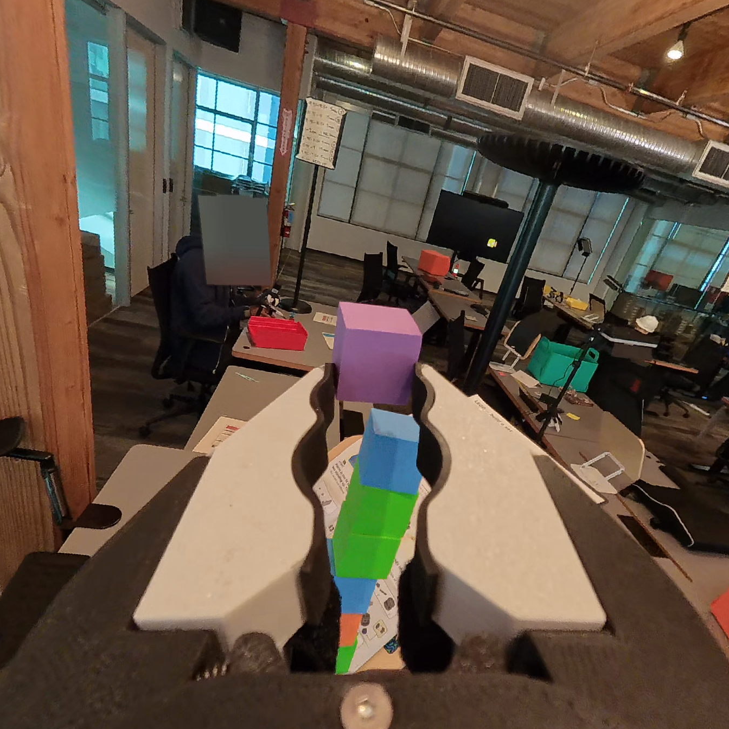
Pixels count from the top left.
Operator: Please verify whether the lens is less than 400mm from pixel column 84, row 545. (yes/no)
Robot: no
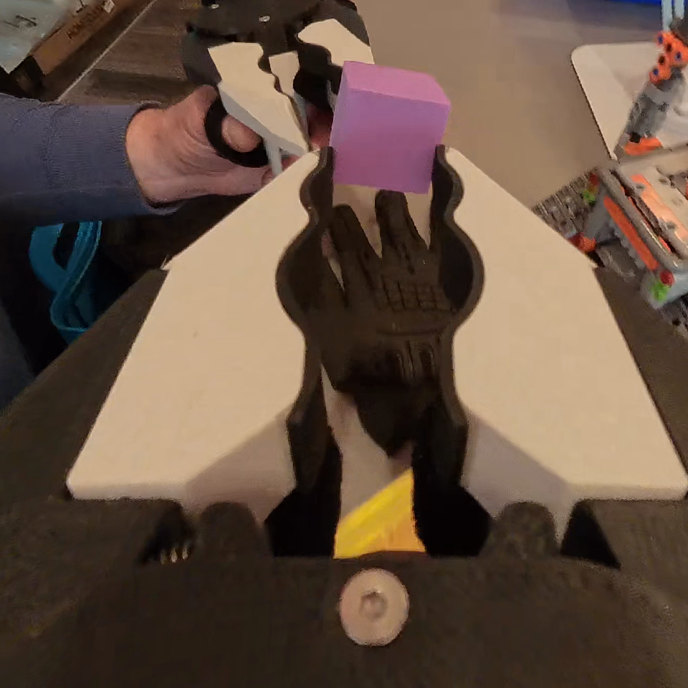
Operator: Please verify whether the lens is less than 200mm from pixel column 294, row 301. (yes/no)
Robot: yes
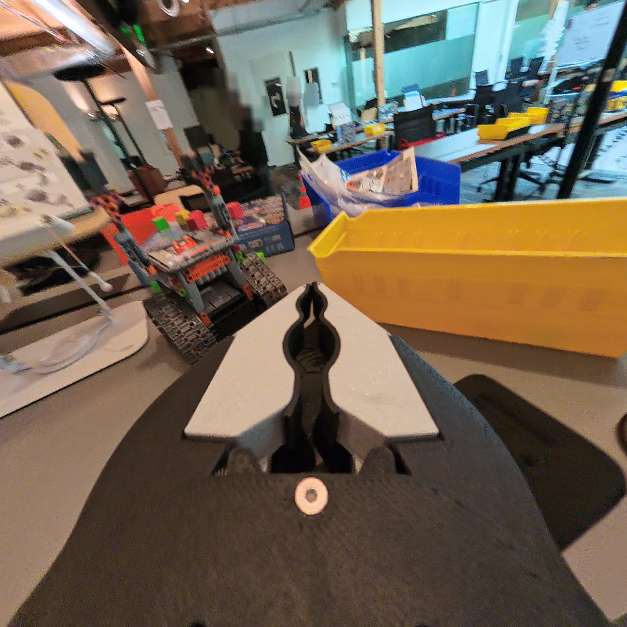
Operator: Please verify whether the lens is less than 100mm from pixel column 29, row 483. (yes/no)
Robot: no
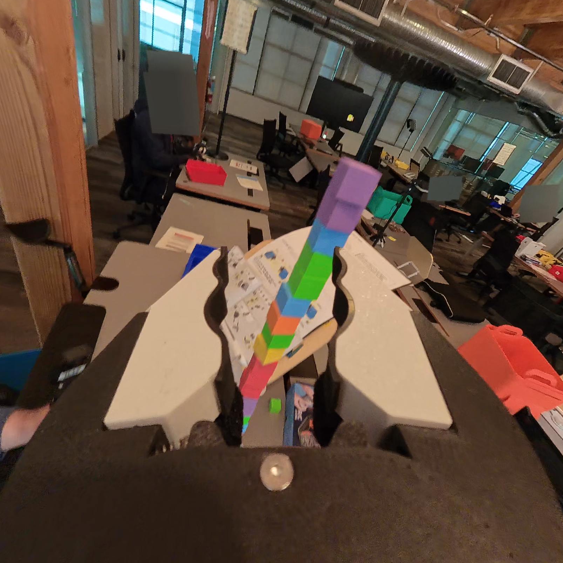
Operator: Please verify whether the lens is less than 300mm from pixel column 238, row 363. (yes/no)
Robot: no
